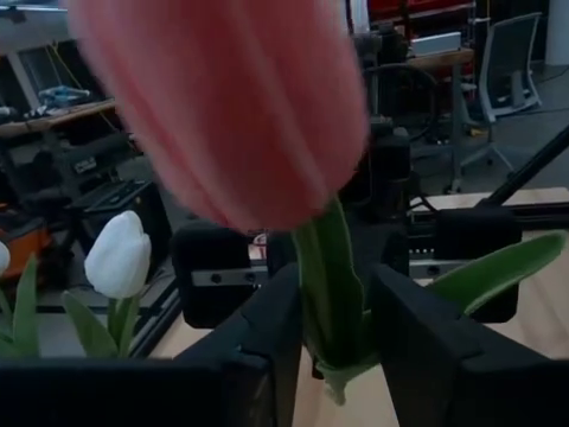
What's the extra depth of pixel column 212, row 165 beyond pixel column 112, row 368?

Subtracting the depth of pixel column 112, row 368 from that of pixel column 212, row 165 gives 0.1 feet.

For pixel column 498, row 45 and pixel column 447, row 167, which is farther from the camera?

As for pixel column 498, row 45 and pixel column 447, row 167, the farther away is pixel column 447, row 167.

What's the 3D distance pixel column 174, row 20 to pixel column 498, row 45?

The Euclidean distance from pixel column 174, row 20 to pixel column 498, row 45 measures 10.5 feet.

Depth order question: does pixel column 467, row 85 come after pixel column 30, row 100 going away from the camera? Return a boolean.

False

Estimate how far pixel column 112, row 368 lies from pixel column 467, row 85 in the physical scene.

A straight line from pixel column 467, row 85 to pixel column 112, row 368 would be 10.6 feet long.

At what distance from the camera does pixel column 174, row 20 appear?

Pixel column 174, row 20 appears at a camera distance of 0.2 feet.

